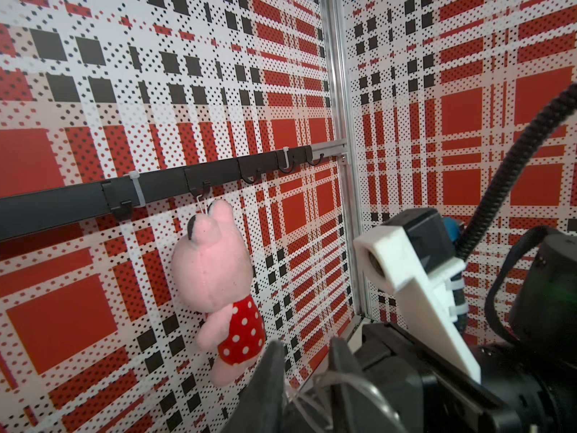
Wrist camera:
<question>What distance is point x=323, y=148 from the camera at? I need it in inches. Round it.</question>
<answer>21</answer>
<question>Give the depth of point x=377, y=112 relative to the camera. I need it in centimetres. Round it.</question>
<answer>56</answer>
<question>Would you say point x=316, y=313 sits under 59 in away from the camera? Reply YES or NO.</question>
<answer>YES</answer>
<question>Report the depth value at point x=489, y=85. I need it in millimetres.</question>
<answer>415</answer>
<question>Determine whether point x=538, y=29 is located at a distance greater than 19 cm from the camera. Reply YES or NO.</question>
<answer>YES</answer>
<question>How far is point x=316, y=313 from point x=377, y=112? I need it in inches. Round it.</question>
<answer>19</answer>
